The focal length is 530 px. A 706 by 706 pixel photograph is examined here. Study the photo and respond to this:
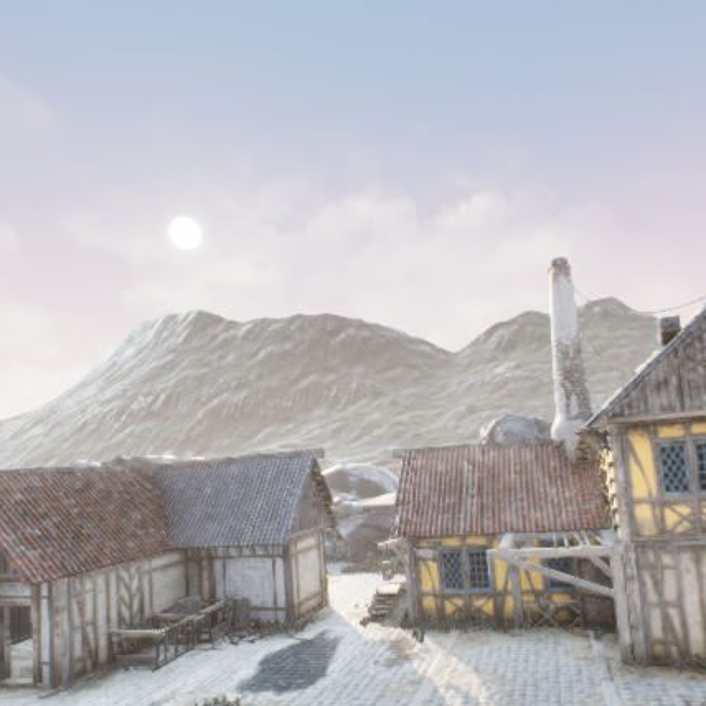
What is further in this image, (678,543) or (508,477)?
(508,477)

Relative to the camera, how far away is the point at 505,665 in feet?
39.9

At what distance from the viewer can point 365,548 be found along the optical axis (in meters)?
29.1

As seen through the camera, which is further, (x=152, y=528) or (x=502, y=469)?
(x=152, y=528)

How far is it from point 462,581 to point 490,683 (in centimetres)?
475

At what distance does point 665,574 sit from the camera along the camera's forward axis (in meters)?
11.5

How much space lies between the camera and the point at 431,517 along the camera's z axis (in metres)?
16.8

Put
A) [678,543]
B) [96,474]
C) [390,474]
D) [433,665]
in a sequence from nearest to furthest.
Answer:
[678,543], [433,665], [96,474], [390,474]

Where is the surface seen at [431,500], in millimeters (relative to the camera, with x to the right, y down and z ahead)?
(2724, 5144, 17336)

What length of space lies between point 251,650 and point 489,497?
8884 mm

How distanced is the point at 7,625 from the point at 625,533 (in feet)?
56.2

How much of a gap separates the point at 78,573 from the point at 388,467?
51.8 m

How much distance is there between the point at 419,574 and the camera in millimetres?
16464

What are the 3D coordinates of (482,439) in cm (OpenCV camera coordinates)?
(673, 461, 2624)

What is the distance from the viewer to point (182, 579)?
61.6 ft

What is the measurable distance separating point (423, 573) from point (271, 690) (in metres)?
6.13

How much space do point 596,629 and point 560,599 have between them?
130 centimetres

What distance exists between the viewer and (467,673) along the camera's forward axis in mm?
11921

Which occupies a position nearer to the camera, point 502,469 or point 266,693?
point 266,693

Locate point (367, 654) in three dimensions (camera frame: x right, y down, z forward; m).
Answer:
(0.41, 8.64, 14.03)

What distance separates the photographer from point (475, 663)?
1247 centimetres

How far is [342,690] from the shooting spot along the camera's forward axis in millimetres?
11777

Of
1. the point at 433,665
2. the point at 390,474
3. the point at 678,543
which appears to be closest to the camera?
the point at 678,543
